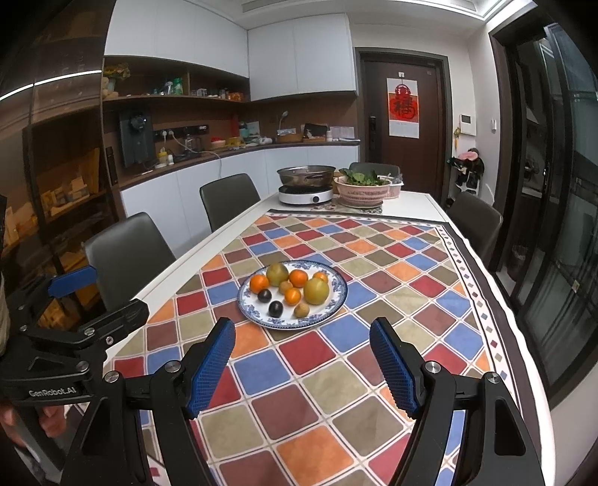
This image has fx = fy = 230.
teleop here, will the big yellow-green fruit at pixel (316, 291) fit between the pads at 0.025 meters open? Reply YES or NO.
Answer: NO
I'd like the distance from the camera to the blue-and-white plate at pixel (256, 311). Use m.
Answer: I'd estimate 0.411 meters.
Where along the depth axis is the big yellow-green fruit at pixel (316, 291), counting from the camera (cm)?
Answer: The camera is 41.2 centimeters from the big yellow-green fruit at pixel (316, 291).
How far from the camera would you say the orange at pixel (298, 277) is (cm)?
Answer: It's roughly 46.6 centimeters from the lens.
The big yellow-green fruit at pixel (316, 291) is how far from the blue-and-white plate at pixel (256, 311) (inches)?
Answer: They're about 4.6 inches apart.
